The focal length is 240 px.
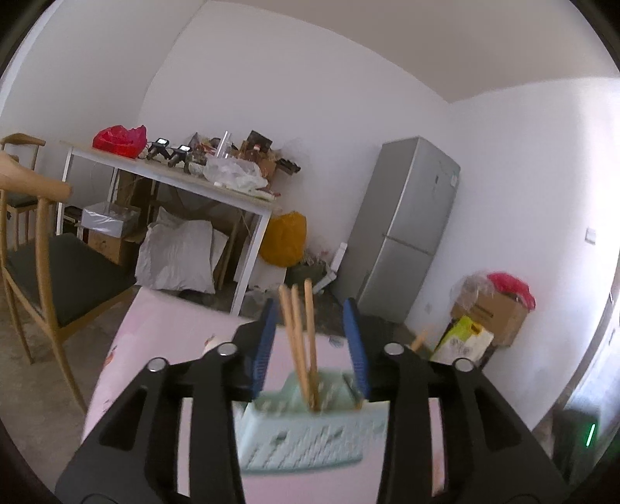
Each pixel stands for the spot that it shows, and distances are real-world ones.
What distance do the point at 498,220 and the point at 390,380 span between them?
6.573 ft

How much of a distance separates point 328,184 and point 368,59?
61.04 inches

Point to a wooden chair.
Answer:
[39,240]

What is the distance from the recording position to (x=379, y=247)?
181.6 centimetres

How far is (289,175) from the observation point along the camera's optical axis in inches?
80.57

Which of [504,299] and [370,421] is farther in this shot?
[504,299]

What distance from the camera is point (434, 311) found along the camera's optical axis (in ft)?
6.048

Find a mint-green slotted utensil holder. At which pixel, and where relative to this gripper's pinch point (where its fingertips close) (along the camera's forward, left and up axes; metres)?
(306, 438), offset (0.033, 0.004, -0.137)

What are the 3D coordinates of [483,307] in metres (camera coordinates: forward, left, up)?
(1.124, -1.036, -0.363)

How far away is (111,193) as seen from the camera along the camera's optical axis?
3.861 feet

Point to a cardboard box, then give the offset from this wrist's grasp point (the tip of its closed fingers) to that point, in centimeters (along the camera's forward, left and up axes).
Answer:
[492,310], offset (93.2, -106.3, -33.8)

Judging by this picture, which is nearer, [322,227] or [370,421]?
[370,421]

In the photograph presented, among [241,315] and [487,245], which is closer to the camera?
[241,315]

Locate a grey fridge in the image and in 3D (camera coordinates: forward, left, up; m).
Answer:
[407,233], at (1.806, -0.771, 0.113)

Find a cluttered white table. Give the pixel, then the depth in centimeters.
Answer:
(174,175), 75.1 centimeters

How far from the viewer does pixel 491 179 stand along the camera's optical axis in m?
1.561

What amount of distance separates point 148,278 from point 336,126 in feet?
6.505

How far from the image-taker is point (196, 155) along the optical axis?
3.506 feet

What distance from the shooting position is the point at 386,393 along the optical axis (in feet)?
0.221

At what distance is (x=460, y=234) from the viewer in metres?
1.779

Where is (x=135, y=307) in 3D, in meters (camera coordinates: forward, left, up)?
(0.362, 0.345, -0.118)

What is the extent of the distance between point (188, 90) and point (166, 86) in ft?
0.909
